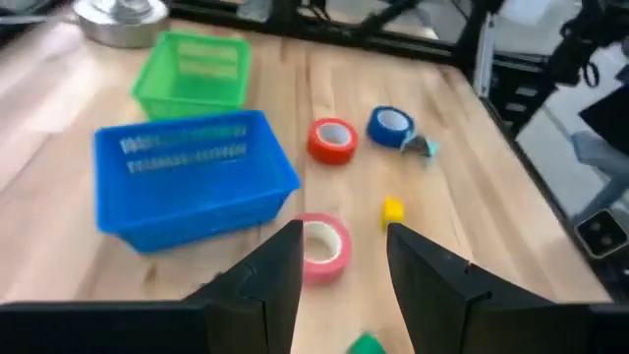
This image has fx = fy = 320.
Horizontally, is the gripper on the left of the blue roll at pixel (390, 126)? Answer: yes
What is the camera-frame offset (left/right, up/down, forward/back) of the blue roll at pixel (390, 126) relative to the pink tape roll at pixel (324, 249)? [cm] Use signs: + is right and up and forward. Answer: (9.0, 13.8, 12.0)
